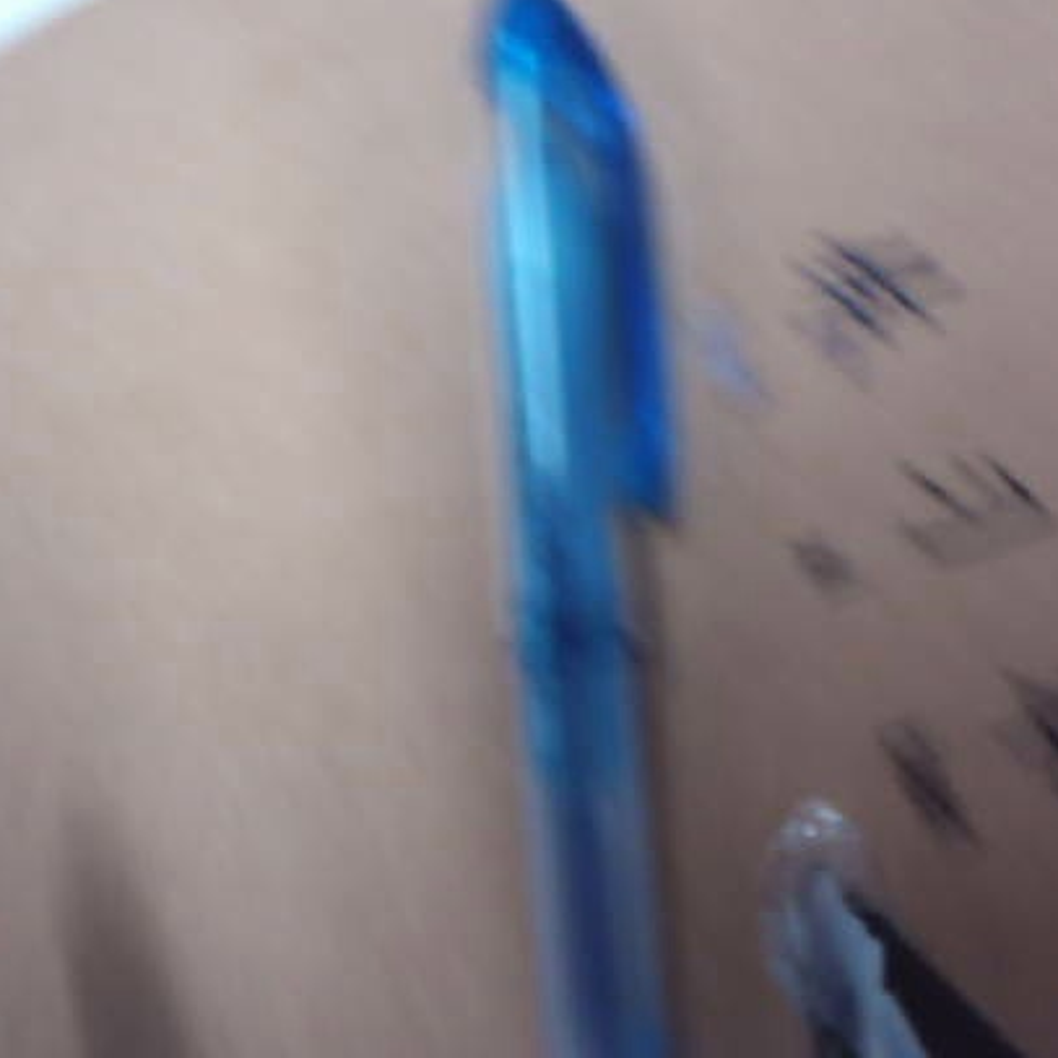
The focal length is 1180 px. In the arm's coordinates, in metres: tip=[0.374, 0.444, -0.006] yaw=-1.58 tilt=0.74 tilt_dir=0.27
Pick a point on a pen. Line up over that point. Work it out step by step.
Pen: at (591, 453)
Spot straight below the gripper: (416, 836)
Offset right in the image ≈ 0.019 m
Offset up in the image ≈ 0.038 m
Image right, in the arm's axes = (cos(yaw), sin(yaw)) = (cos(-1.58), sin(-1.58)) = (-0.009, -1.000)
Image up, in the arm's axes = (-sin(yaw), cos(yaw)) = (1.000, -0.009)
Move = offset right × image right + offset up × image up = 0.019 × (-0.009, -1.000) + 0.038 × (1.000, -0.009) = (0.038, -0.019) m
Goal = tip + move = (0.374, 0.444) + (0.038, -0.019) = (0.412, 0.425) m
Length of the move = √(0.038² + (-0.019)²) = 0.042 m
Already lined up (within 0.02 m)? 0.042 ≥ 0.02, so no
